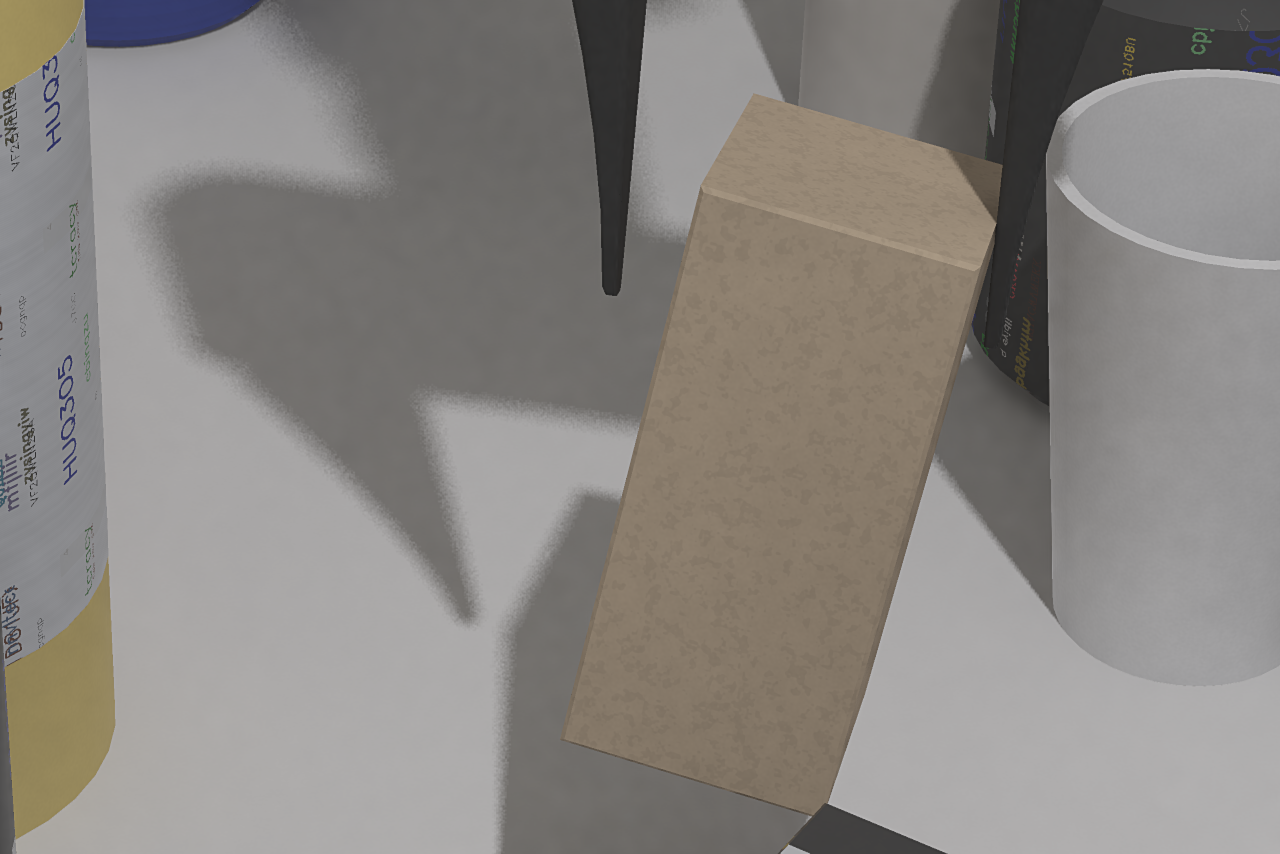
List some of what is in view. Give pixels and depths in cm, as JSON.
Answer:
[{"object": "cup", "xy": [1167, 374], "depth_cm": 76.0}]

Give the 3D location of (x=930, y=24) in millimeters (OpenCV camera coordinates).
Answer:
(65, -91, 930)

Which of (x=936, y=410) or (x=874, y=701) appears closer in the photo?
(x=936, y=410)

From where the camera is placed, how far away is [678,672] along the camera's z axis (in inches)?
27.34

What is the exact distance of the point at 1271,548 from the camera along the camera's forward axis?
78.7cm

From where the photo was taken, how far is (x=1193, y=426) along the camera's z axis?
766 millimetres

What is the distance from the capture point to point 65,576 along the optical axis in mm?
738

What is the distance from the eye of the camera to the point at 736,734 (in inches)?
27.42

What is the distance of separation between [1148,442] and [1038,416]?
0.367 ft

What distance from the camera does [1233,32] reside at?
81.5 centimetres

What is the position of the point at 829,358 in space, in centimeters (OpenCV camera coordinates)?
(3.1, -1.1, 66.8)

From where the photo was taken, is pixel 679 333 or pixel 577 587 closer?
pixel 679 333

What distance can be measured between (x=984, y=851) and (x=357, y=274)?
0.756 feet

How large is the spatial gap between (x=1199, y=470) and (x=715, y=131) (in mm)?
237

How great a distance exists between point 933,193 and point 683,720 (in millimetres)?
98

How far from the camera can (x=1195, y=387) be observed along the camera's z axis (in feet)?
2.493

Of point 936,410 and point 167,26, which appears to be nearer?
point 936,410

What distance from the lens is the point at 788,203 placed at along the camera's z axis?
26.14 inches
